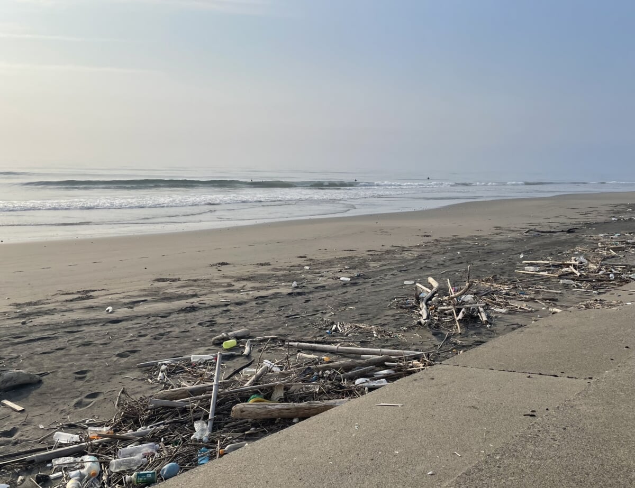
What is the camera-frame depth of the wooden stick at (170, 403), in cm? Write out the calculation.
Edges: (148, 402), (187, 405)
Actual span across the view ~ 27.7 cm
Span in the image = sqrt((187 - 148)**2 + (405 - 402)**2) = 39 px
Focal length ~ 500 px
Depth = focal length * actual span / span in the image = 500 * 27.7 / 39 = 355.1 cm
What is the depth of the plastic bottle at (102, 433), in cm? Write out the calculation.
Edges: (87, 433), (113, 433)
Actual span across the view ~ 17.6 cm
Span in the image = 113 - 87 = 26 px
Depth = focal length * actual span / span in the image = 500 * 17.6 / 26 = 338.5 cm
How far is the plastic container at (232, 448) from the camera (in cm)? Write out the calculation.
Edges: (219, 454), (247, 442)
Actual span across the view ~ 18.8 cm
Span in the image = sqrt((247 - 219)**2 + (454 - 442)**2) = 30 px
Depth = focal length * actual span / span in the image = 500 * 18.8 / 30 = 313.3 cm
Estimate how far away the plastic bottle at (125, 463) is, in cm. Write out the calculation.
Edges: (108, 466), (146, 461)
Actual span across the view ~ 23.0 cm
Span in the image = sqrt((146 - 108)**2 + (466 - 461)**2) = 38 px
Depth = focal length * actual span / span in the image = 500 * 23.0 / 38 = 302.6 cm
